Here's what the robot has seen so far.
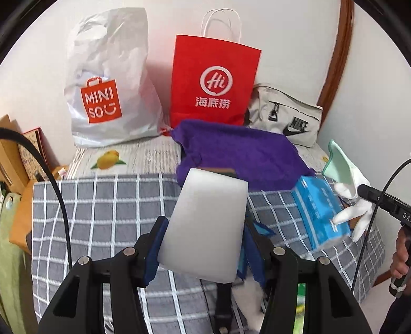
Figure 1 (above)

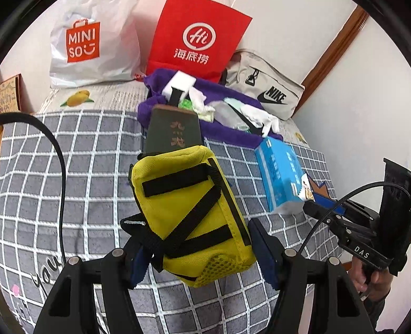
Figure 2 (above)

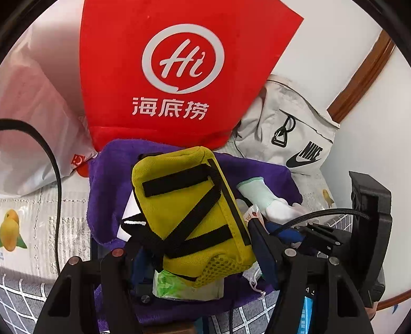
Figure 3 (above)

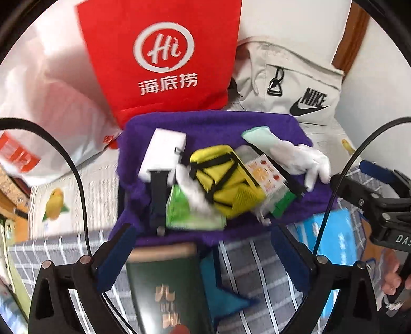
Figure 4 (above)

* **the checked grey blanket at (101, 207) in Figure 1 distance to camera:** 235 mm.
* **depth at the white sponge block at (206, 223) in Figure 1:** 101 mm.
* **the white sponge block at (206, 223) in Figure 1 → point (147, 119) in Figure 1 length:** 339 mm.
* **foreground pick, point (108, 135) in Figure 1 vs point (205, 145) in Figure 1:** Point (108, 135) in Figure 1.
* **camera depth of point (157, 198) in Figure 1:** 271 mm.
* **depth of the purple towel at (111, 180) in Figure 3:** 179 mm.
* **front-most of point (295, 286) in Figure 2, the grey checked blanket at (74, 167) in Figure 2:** Point (295, 286) in Figure 2.
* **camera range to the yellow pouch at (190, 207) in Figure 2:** 115 mm.
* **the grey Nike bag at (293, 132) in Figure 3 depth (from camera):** 278 mm.
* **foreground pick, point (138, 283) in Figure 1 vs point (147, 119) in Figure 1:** Point (138, 283) in Figure 1.
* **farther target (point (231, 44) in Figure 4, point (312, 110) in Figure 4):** Point (312, 110) in Figure 4.
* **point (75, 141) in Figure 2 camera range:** 207 mm.
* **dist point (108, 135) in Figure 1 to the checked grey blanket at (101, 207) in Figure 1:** 184 mm.
